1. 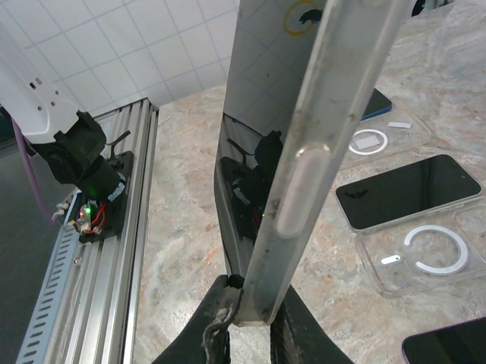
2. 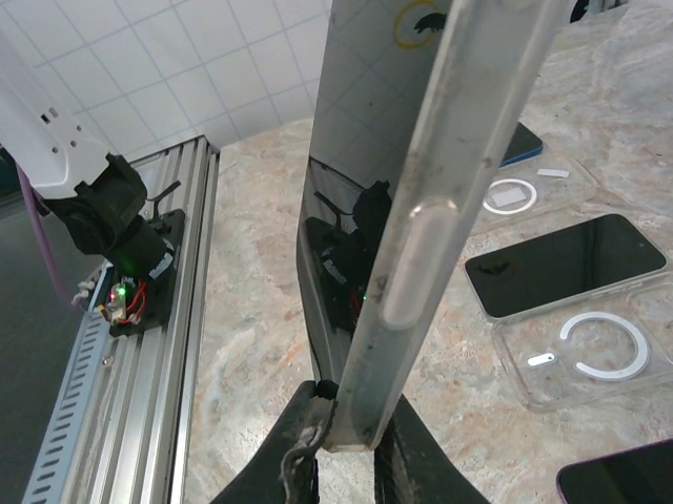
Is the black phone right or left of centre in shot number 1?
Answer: right
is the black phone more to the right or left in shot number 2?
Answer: right
